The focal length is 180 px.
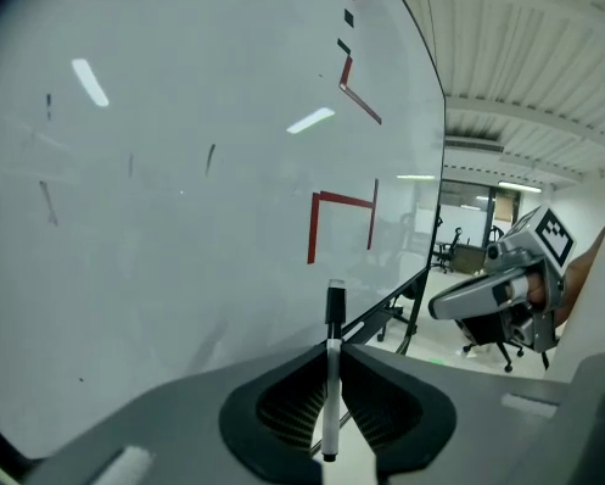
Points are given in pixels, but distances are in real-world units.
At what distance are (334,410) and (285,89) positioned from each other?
0.859ft

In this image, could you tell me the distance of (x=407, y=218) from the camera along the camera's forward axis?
42.8cm

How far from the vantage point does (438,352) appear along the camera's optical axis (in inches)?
46.57

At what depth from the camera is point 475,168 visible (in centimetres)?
303.7

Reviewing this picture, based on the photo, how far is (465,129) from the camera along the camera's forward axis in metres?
2.281

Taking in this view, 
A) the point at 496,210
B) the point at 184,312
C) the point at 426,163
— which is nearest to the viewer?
the point at 184,312

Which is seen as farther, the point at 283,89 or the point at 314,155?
the point at 314,155

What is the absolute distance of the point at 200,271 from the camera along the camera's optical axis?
0.134 m

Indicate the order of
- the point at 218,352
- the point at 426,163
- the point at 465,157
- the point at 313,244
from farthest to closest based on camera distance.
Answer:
the point at 465,157
the point at 426,163
the point at 313,244
the point at 218,352

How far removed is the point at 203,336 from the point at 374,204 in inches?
11.65

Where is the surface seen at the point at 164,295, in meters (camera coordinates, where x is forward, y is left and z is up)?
(0.117, 0.100, -0.036)

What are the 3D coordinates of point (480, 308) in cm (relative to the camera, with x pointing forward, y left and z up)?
(12.0, -17.0, -6.3)

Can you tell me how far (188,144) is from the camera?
11.2 centimetres

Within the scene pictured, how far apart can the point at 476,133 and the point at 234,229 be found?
432.6 centimetres

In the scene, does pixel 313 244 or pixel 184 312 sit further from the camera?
pixel 313 244

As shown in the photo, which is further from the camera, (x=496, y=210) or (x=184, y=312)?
(x=496, y=210)

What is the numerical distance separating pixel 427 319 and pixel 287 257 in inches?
90.08

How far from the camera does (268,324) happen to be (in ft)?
0.606

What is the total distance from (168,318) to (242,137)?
14.8cm

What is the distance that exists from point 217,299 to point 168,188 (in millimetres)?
91

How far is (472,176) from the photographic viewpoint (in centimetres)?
321.7

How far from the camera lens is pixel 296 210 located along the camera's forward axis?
0.187m

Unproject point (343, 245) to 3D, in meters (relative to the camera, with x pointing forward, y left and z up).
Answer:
(0.253, -0.058, -0.004)
